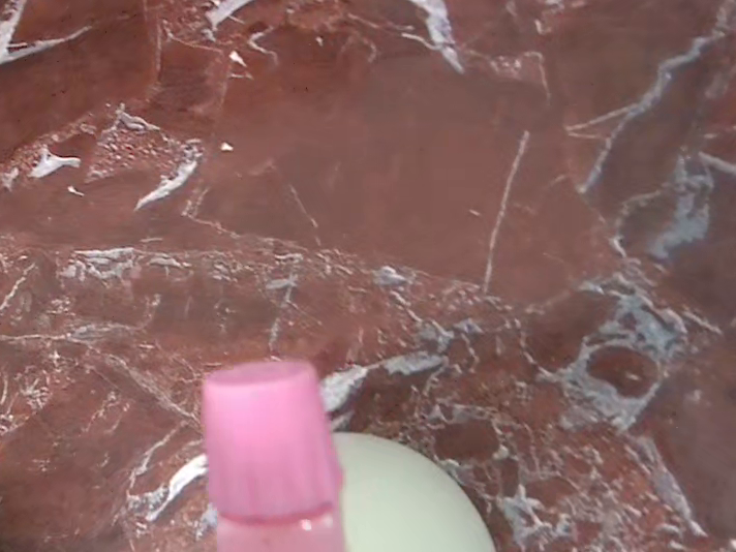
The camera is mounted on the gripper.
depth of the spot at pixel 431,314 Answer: 11.4 in
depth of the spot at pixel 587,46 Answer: 12.1 in
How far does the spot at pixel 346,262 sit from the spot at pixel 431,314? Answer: 1.5 in
